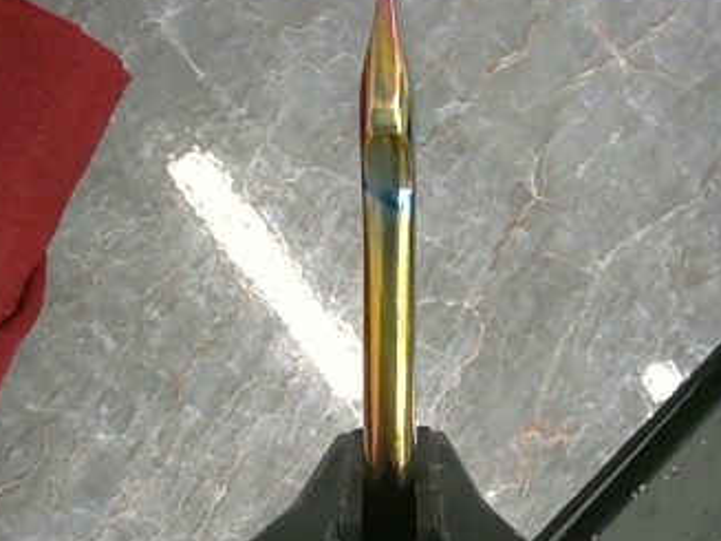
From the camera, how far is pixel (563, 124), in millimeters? 350 millimeters
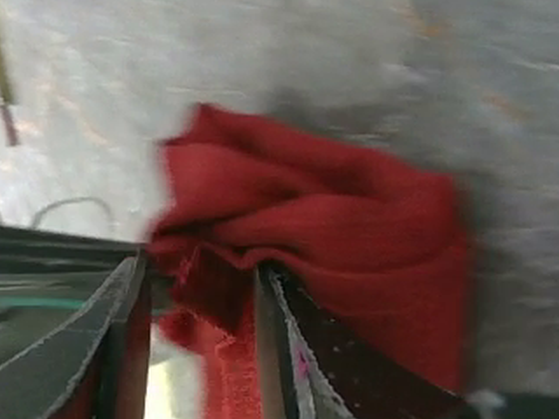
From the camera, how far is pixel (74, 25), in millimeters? 265 millimeters
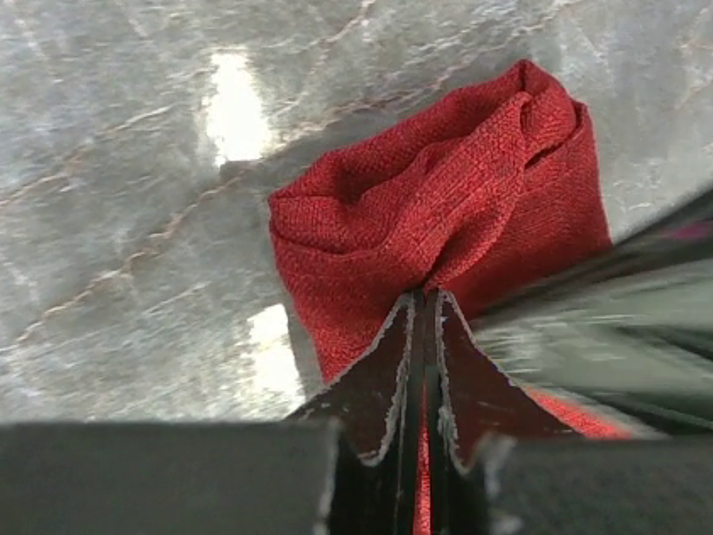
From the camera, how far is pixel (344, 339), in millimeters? 154 millimeters
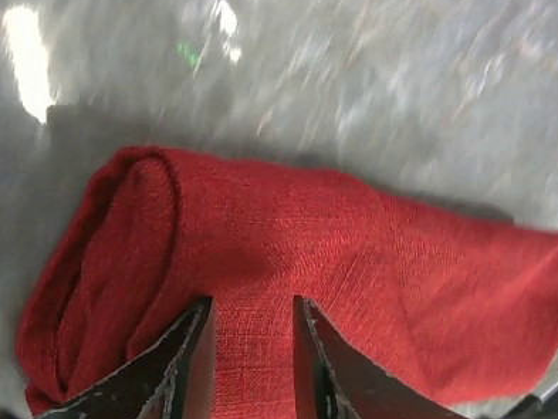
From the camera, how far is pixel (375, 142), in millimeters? 186 millimeters
